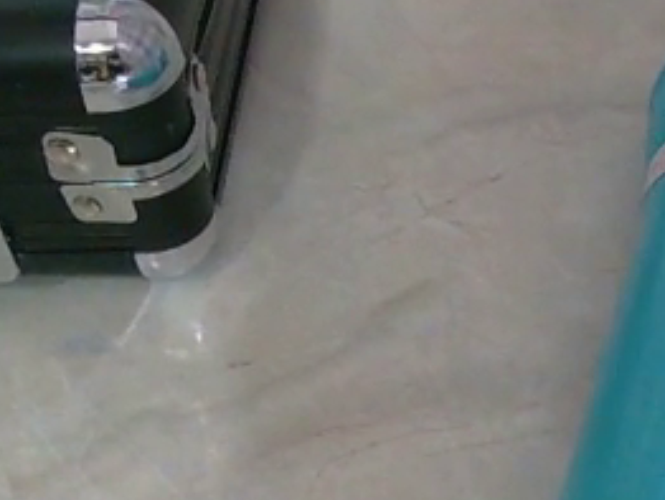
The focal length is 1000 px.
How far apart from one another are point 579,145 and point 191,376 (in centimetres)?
11.1

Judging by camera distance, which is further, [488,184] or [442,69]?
[442,69]

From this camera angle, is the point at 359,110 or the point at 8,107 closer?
the point at 8,107

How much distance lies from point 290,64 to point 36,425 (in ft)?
0.412

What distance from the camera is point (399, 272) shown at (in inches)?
8.67

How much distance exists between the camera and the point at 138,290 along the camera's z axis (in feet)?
0.731

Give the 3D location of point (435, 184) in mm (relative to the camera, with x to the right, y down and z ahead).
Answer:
(25, -15, 240)

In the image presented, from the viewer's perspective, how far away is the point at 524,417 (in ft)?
0.626

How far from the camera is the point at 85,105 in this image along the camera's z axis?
181mm

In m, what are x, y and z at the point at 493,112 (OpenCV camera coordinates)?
(0.041, -0.034, 0.257)

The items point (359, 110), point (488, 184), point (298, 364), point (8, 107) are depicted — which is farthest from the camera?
point (359, 110)

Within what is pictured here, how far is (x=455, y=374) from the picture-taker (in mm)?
199

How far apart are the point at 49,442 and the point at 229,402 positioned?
3.6 centimetres

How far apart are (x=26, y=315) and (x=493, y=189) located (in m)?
0.110

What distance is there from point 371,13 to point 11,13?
133 mm

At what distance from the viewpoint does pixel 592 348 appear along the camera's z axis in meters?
0.201

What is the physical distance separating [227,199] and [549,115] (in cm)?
8.4

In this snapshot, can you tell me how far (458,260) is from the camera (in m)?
0.222

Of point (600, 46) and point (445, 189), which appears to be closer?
point (445, 189)

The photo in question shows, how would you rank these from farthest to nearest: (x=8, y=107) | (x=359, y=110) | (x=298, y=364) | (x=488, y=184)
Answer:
(x=359, y=110)
(x=488, y=184)
(x=298, y=364)
(x=8, y=107)

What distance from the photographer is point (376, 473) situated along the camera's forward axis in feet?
0.605

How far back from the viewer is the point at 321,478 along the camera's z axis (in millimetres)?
185

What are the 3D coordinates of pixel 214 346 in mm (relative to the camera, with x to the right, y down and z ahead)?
(-25, 21, 210)
